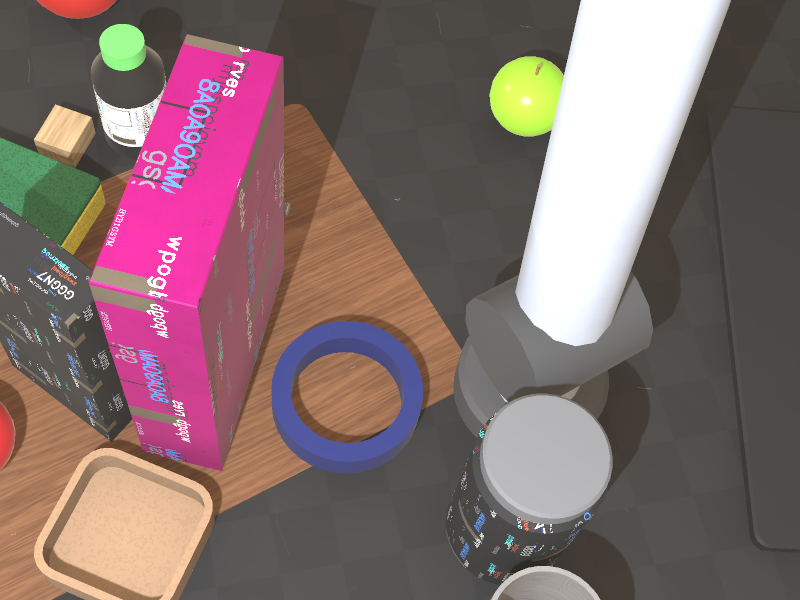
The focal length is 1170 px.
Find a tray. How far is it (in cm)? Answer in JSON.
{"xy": [125, 530], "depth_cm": 75.0}
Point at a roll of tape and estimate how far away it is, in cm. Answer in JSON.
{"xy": [364, 345], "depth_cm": 80.9}
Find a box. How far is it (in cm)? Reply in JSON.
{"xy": [197, 250], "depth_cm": 57.3}
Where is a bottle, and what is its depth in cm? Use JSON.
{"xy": [127, 87], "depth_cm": 81.1}
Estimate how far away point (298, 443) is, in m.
0.77
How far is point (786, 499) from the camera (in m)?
0.79
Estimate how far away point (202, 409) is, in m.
0.68
